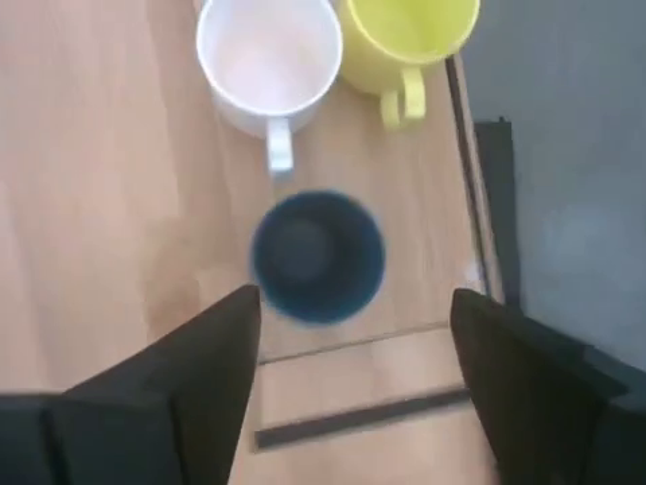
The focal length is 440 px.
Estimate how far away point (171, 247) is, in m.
0.379
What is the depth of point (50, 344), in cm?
36.7
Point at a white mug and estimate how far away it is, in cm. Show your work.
Position in the image: (269, 41)
Endpoints: (211, 87), (330, 87)
Size in the image = 330 - 211 = 119 px
Physical size ~ 6.8 cm
Distance from the camera = focal length * physical size / size in the image = 440 * 6.8 / 119 = 25.1 cm
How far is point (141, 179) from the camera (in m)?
0.374
